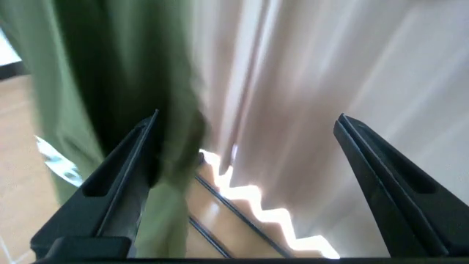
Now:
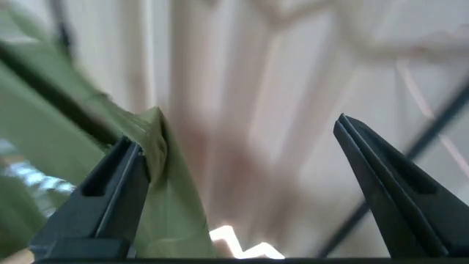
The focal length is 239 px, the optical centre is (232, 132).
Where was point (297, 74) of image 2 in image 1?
[445, 65]
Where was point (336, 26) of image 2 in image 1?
out of view
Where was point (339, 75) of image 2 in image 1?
out of view
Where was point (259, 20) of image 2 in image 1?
out of view
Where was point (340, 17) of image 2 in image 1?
out of view
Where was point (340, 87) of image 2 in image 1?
out of view
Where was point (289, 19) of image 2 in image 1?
out of view
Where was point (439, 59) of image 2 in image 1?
out of view
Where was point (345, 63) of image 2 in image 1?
out of view
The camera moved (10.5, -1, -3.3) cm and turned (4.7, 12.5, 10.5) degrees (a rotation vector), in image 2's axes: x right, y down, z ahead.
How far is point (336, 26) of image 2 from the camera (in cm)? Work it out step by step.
Match in image 1: out of view, so can't triangulate
Depth by eye ≈ 42.6 cm
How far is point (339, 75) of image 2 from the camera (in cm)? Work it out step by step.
Match in image 1: out of view, so can't triangulate
Depth by eye ≈ 47.5 cm
